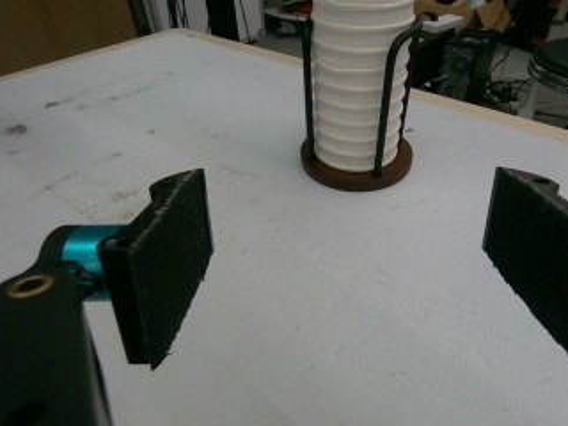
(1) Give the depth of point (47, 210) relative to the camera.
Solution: 0.344 meters
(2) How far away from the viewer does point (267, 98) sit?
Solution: 0.494 meters
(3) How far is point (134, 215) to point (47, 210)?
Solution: 0.078 meters
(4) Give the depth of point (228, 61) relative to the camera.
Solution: 0.608 meters
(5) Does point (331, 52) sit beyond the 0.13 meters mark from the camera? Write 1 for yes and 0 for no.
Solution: 1
